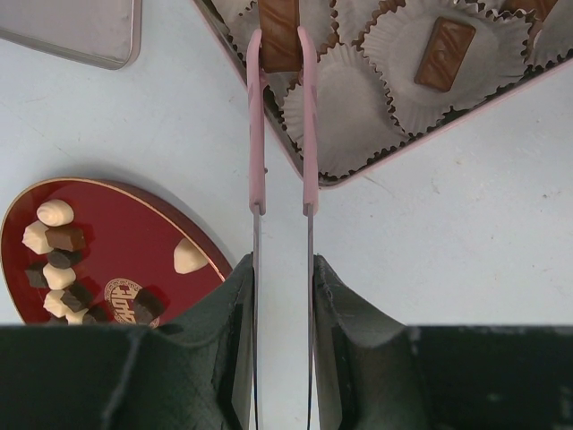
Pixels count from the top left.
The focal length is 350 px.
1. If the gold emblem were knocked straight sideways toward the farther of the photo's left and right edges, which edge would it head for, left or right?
Right.
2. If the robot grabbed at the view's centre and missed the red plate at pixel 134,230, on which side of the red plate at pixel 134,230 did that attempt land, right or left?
Right.
